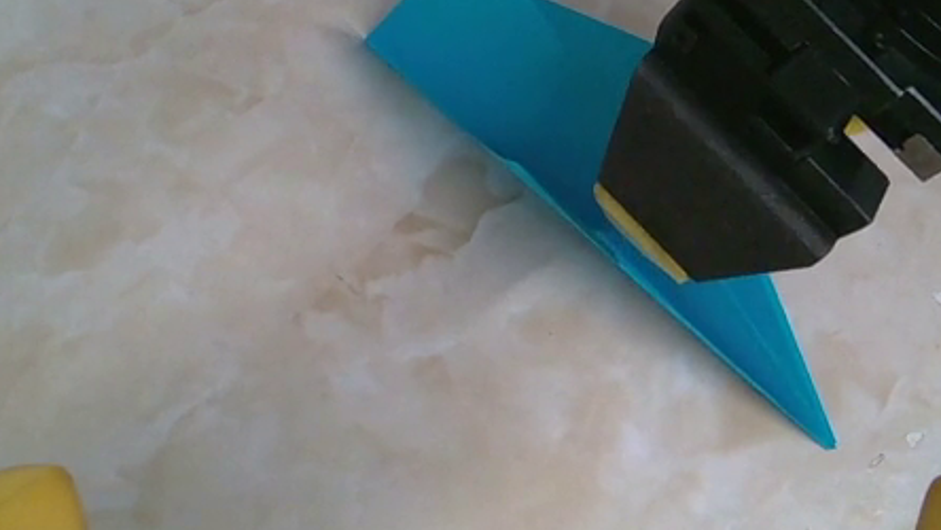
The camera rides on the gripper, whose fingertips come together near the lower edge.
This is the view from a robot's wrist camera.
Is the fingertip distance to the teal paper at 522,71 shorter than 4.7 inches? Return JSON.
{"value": false}
